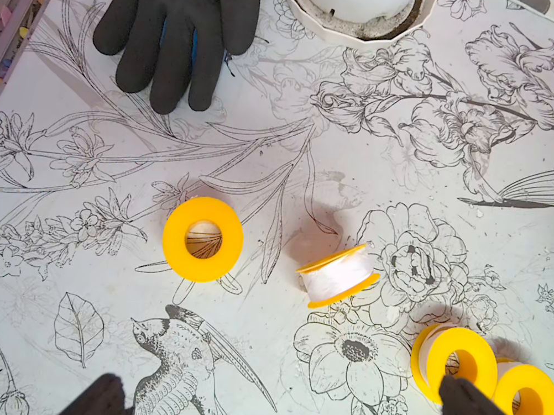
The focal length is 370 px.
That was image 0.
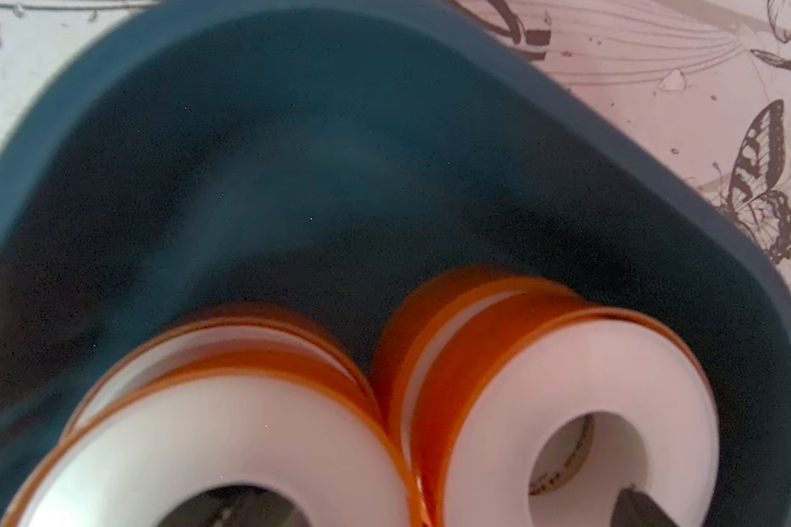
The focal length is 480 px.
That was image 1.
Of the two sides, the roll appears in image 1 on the right.
